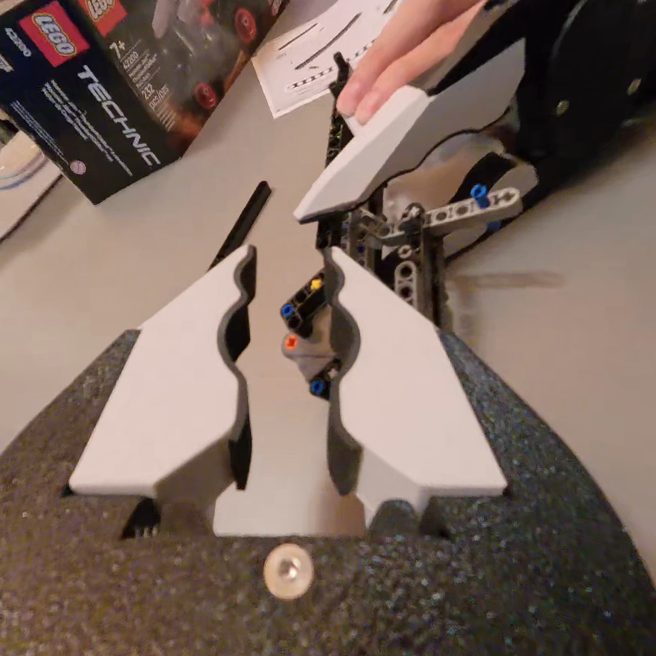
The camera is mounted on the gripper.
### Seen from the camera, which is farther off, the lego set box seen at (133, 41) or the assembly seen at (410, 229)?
Comparing the assembly seen at (410, 229) and the lego set box seen at (133, 41), the more distant object is the lego set box.

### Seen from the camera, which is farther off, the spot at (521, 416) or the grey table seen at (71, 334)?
Comparing the grey table seen at (71, 334) and the spot at (521, 416), the more distant object is the grey table seen at (71, 334).

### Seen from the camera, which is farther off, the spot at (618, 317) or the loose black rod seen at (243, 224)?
Comparing the loose black rod seen at (243, 224) and the spot at (618, 317), the more distant object is the loose black rod seen at (243, 224).

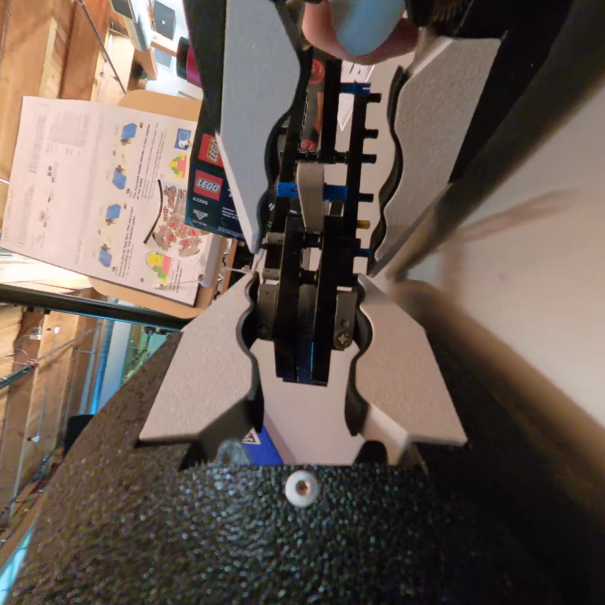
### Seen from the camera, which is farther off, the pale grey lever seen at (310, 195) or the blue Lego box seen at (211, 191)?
Comparing the blue Lego box seen at (211, 191) and the pale grey lever seen at (310, 195), the more distant object is the blue Lego box.

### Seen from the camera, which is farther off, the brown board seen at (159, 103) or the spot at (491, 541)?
Comparing the spot at (491, 541) and the brown board seen at (159, 103), the more distant object is the brown board seen at (159, 103).

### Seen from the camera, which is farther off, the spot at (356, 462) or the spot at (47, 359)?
Comparing the spot at (47, 359) and the spot at (356, 462), the more distant object is the spot at (47, 359).

